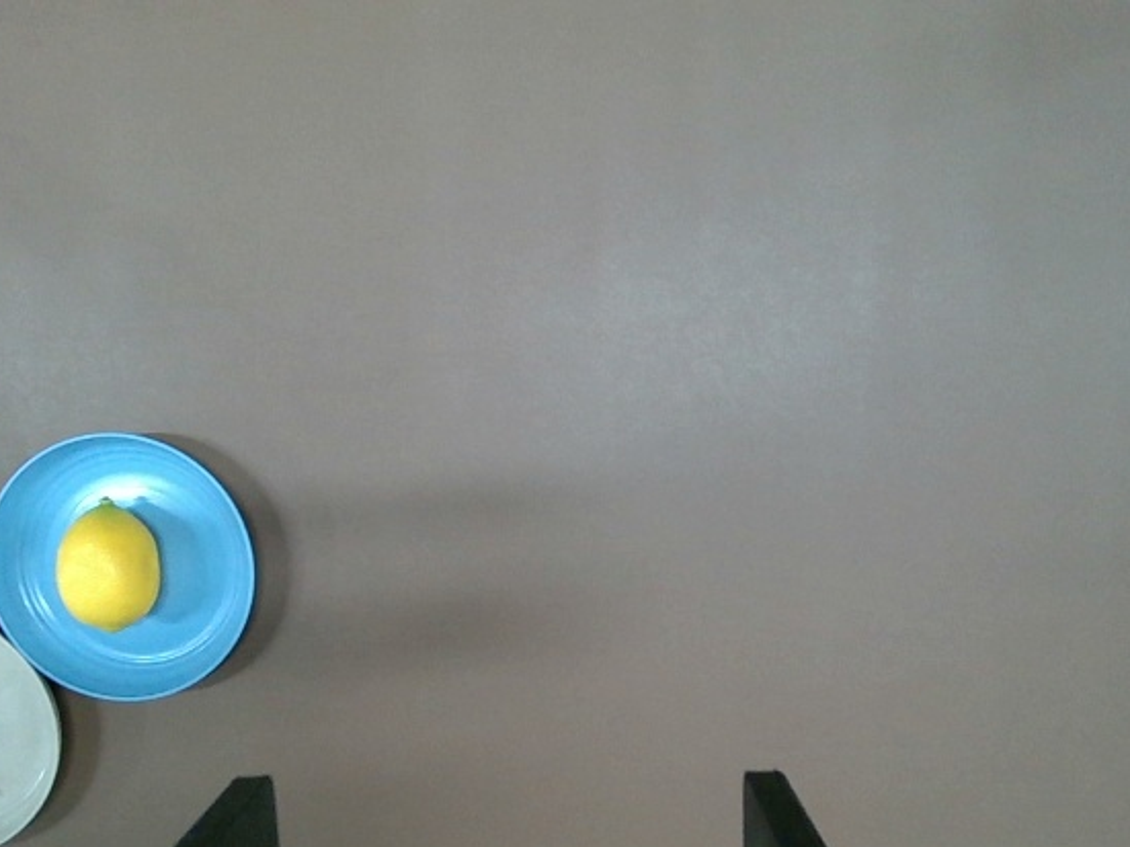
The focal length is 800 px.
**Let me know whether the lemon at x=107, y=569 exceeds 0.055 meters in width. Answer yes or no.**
Yes

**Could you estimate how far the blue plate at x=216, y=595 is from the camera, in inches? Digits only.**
23.1

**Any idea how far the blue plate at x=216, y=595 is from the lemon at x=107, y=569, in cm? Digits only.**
7.8

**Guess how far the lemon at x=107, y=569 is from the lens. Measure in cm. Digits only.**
53.5

